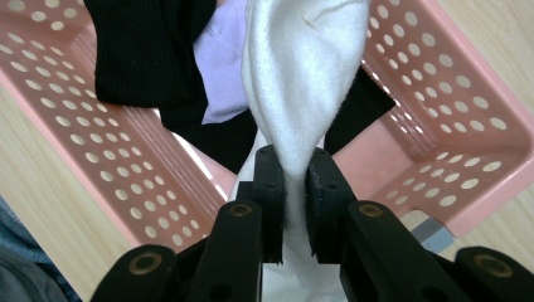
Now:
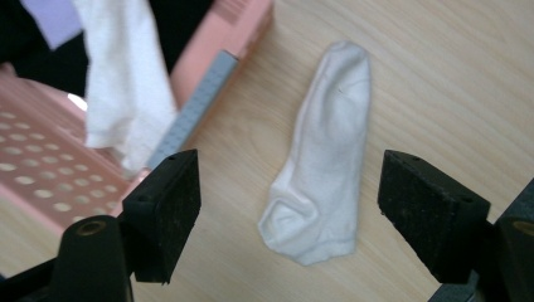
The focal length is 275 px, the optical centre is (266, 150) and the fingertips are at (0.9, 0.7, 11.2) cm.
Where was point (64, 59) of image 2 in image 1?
[228, 135]
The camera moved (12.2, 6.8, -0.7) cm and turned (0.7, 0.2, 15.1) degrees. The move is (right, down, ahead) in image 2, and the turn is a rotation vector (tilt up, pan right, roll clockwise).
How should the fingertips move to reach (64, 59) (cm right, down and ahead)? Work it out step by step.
Same point in image 1: (228, 135)
Lens distortion: small
Corrected for the turn = (228, 135) rotated by (-0.7, -0.2, -15.1) degrees = (225, 149)
Shift in x = 225 - 64 = 161 px
Pixels from centre = 225 - 266 = -41 px
Depth = (focal length * move right - pixels from centre * move ahead) / shift = (275 * 12.2 - (-41) * (-0.7)) / 161 = (3355 - 28.7) / 161 = 3326.3 / 161 = 20.7 cm
Right of the camera ≈ -15.4 cm
Down from the camera ≈ -6.9 cm
Offset = (right, down, depth) - fingertips = (-15.4, -6.9, 20.7) - (0.9, 0.7, 11.2) = (-16.3, -7.6, 9.5) cm
Between the fingers? no
